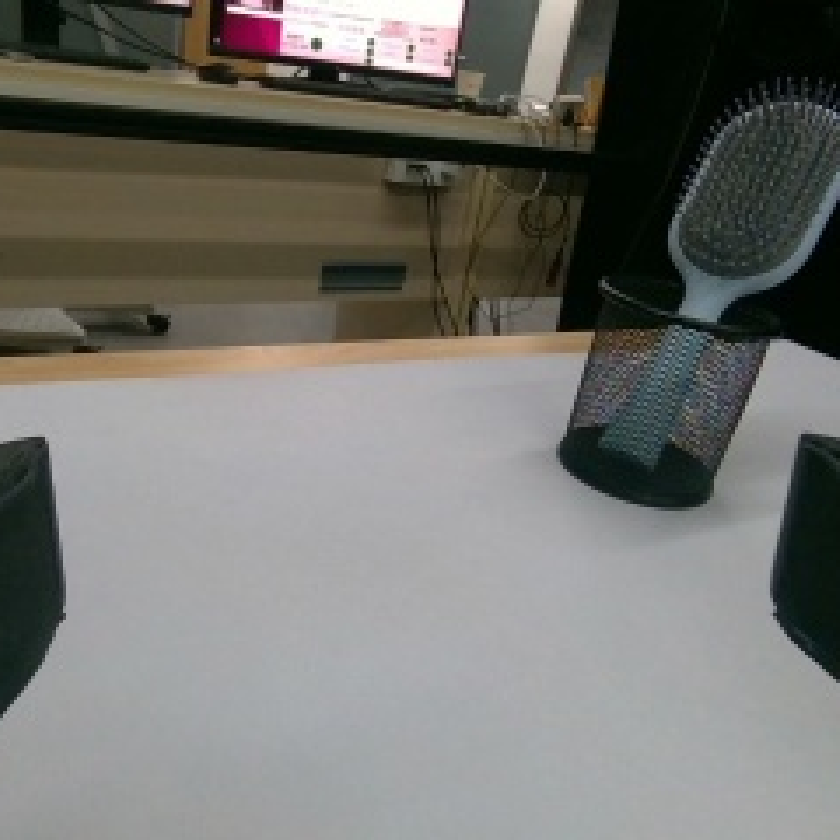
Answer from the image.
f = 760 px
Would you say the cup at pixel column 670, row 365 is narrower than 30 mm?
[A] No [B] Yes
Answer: A
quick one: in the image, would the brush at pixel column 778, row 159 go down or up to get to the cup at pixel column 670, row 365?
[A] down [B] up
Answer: A
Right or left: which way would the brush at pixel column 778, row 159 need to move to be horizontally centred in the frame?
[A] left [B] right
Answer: A
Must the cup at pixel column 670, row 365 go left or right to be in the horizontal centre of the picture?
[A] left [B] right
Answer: A
